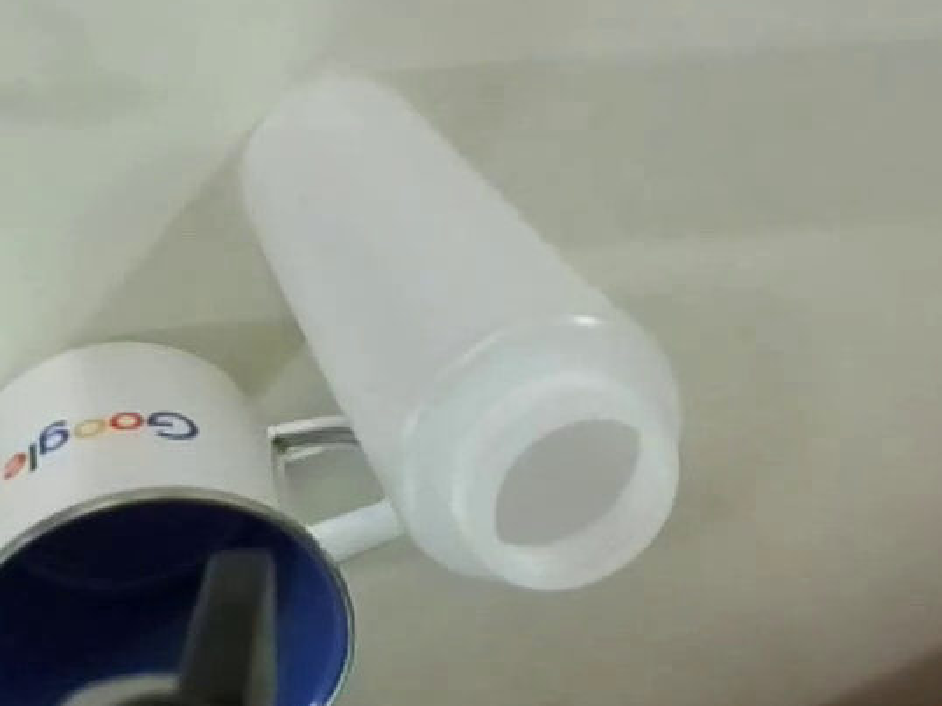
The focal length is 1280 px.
### Suppose the mug at (119, 472) and the white bottle at (499, 379) switched positions. On which side of the white bottle at (499, 379) would the mug at (119, 472) then be, left or right?
right

### After a horizontal flip of the image, would the mug at (119, 472) sit on the right side of the white bottle at (499, 379)?
yes

### To focus on the white bottle at (499, 379) instead of the mug at (119, 472), should a photographer set the lens nearer or farther?
nearer

### If the two objects were actually the same size, which would look bigger in the image, the white bottle at (499, 379) or the mug at (119, 472)?
the white bottle

